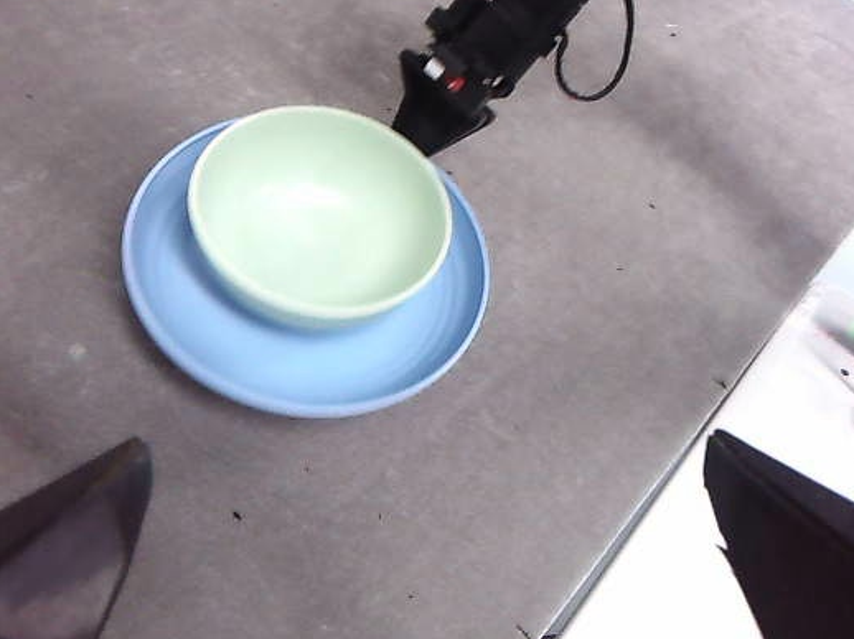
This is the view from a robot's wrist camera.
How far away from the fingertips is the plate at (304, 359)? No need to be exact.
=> 308 mm.
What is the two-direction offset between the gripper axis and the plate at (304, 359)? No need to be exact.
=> Left 73 mm / down 121 mm.
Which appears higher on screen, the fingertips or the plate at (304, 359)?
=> The plate at (304, 359).
